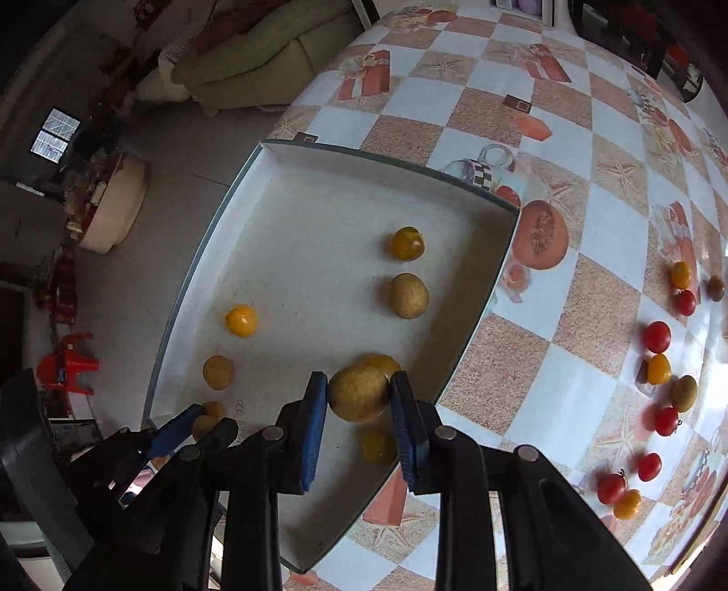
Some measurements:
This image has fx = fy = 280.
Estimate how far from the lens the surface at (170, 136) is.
150.4 cm
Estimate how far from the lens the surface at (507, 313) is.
15.8 cm
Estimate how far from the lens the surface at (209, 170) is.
118.1 cm
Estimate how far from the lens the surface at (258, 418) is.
19.9 cm
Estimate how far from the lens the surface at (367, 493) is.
16.0 cm
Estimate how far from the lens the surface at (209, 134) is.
126.7 cm
